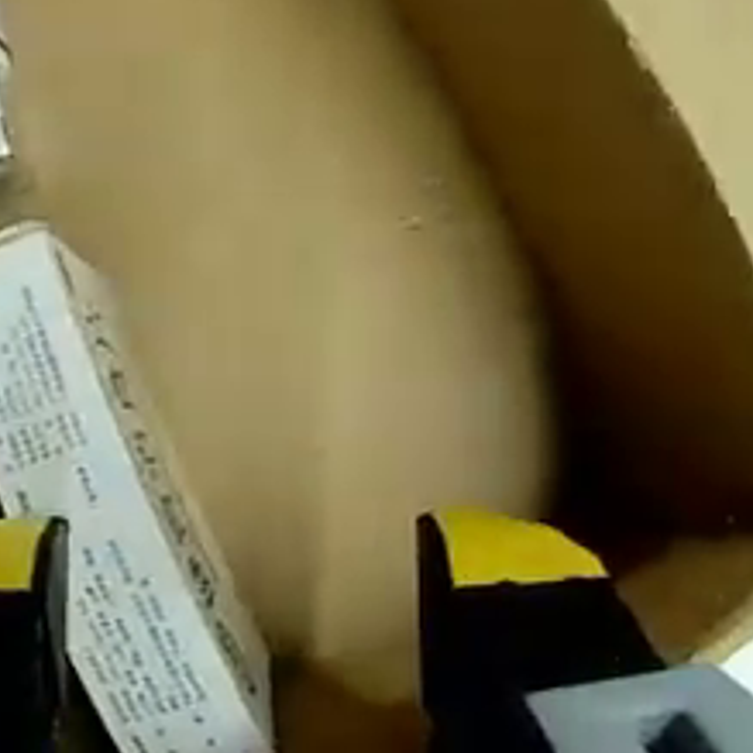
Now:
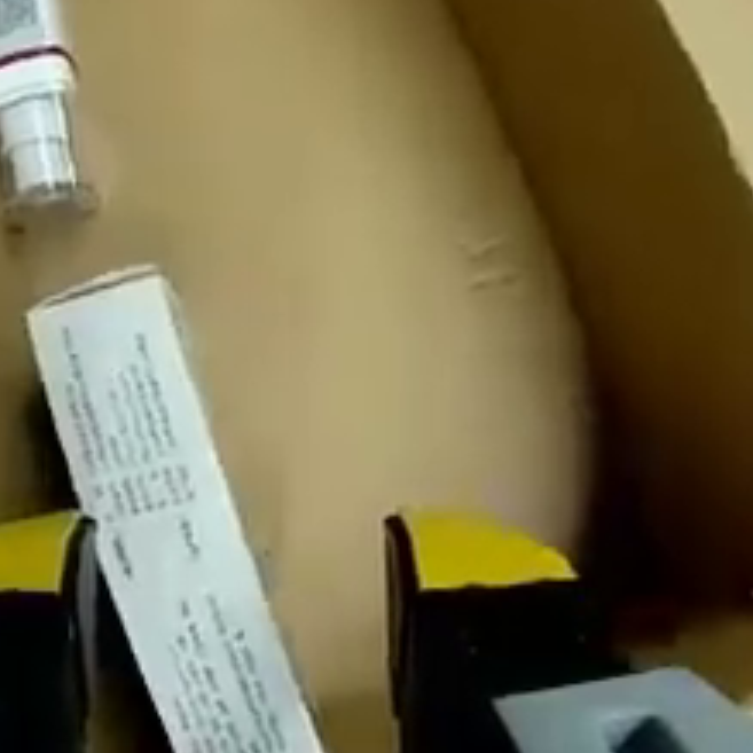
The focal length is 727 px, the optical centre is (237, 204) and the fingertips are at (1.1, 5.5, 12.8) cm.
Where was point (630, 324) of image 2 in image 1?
[580, 263]
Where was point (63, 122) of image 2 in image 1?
out of view
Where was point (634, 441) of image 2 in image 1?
[593, 378]
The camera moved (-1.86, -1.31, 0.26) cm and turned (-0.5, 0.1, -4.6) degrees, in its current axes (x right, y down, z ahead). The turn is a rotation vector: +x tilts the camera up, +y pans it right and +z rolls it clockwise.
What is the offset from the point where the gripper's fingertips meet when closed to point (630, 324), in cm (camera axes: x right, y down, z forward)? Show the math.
Match in image 1: (580, 263)
Lens distortion: too large to triangulate
Depth ≈ 16.4 cm
Right of the camera ≈ 10.0 cm
Down from the camera ≈ 3.1 cm
From the fingertips = (right, down, depth) - fingertips = (10.0, 3.1, 16.4) - (1.1, 5.5, 12.8) = (8.9, -2.4, 3.6) cm
Between the fingers? no
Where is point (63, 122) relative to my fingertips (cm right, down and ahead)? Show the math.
Match in image 1: out of view, so can't triangulate
Depth ≈ 19.0 cm
Right of the camera = (x - centre x) × depth / focal length = (63 - 237) × 19.0 / 727 = -4.5 cm
Down from the camera = (y - centre y) × depth / focal length = (122 - 204) × 19.0 / 727 = -2.1 cm
From the fingertips = (right, down, depth) - fingertips = (-4.5, -2.1, 19.0) - (1.1, 5.5, 12.8) = (-5.6, -7.6, 6.2) cm
Between the fingers? no
